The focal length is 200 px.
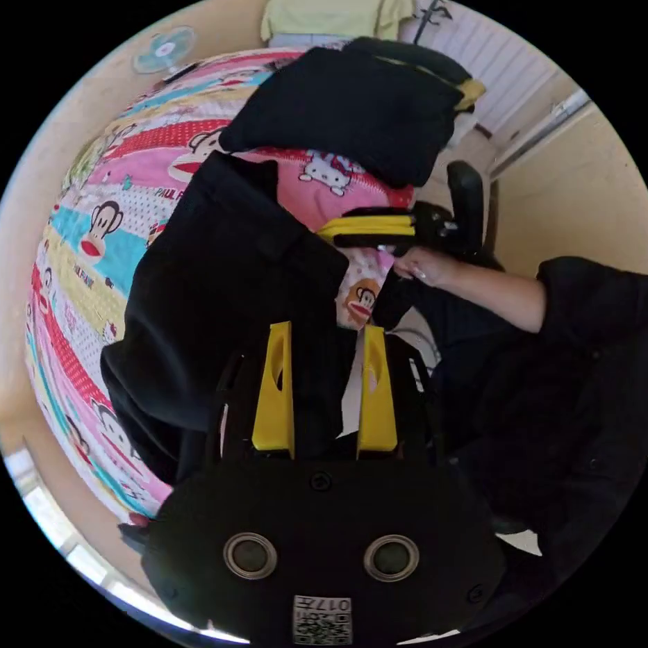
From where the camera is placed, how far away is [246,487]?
0.041 m

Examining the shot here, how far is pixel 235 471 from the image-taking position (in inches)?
1.77

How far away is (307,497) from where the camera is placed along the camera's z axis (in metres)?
0.040

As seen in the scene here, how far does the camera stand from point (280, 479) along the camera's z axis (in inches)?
1.73

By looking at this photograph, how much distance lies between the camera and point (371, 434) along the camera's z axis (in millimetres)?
64

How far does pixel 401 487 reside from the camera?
0.041 metres

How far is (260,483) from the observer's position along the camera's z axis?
43mm

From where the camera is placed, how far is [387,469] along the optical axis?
0.151ft
